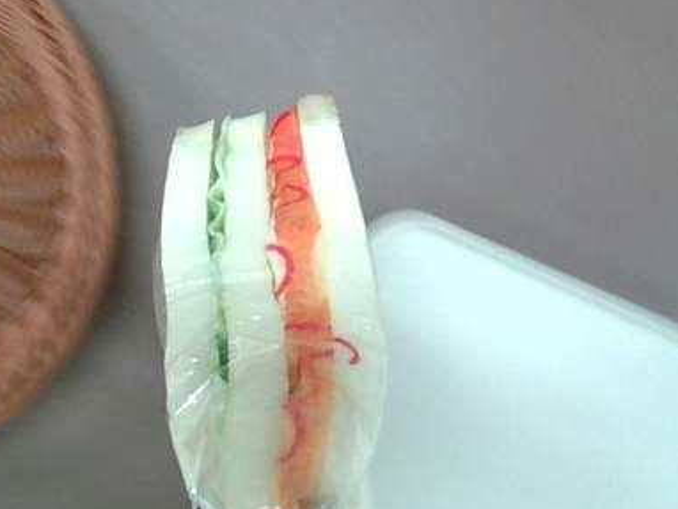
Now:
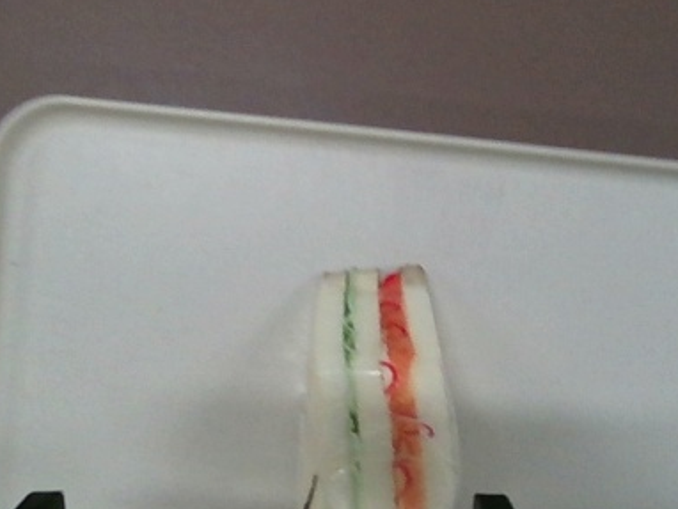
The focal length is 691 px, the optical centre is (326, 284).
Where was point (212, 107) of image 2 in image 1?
[534, 256]
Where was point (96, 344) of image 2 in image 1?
[387, 406]
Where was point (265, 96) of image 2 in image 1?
[576, 261]
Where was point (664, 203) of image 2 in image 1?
out of view
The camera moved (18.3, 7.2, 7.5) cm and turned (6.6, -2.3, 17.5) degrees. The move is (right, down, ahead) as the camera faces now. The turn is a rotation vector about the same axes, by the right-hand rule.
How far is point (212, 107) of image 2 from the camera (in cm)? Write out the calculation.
Same point in image 1: (534, 256)
Lens distortion: small
Corrected for the turn = (534, 256) rotated by (-6.6, 2.3, -17.5) degrees = (557, 268)
Shift in x = 557 - 212 = 345 px
Pixels from centre = 557 - 326 = 231 px
Depth = (focal length · move right - pixels from centre · move ahead) / shift = (691 · 18.3 - 231 · 7.5) / 345 = (12645.3 - 1732.5) / 345 = 10912.8 / 345 = 31.6 cm
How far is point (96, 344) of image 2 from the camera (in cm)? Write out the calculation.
Same point in image 1: (387, 406)
Lens distortion: small
Corrected for the turn = (387, 406) rotated by (-6.6, 2.3, -17.5) degrees = (464, 460)
Shift in x = 464 - 96 = 368 px
Pixels from centre = 464 - 326 = 138 px
Depth = (focal length · move right - pixels from centre · move ahead) / shift = (691 · 18.3 - 138 · 7.5) / 368 = (12645.3 - 1035) / 368 = 11610.3 / 368 = 31.5 cm
